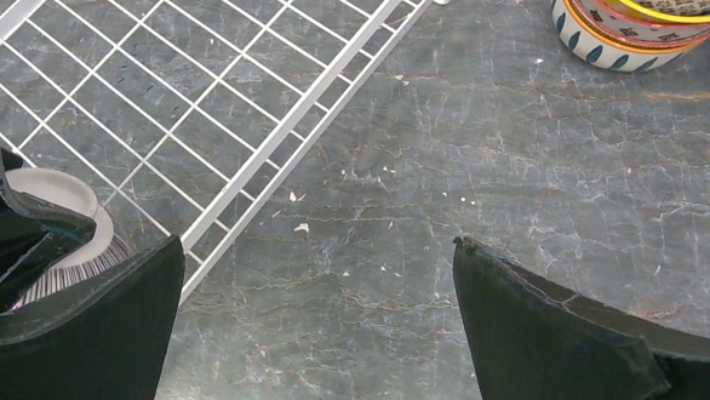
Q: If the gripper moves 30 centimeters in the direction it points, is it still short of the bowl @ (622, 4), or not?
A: no
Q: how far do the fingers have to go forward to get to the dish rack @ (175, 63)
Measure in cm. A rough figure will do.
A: 26 centimeters
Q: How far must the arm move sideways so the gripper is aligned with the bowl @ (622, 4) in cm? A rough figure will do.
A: right: 18 centimeters
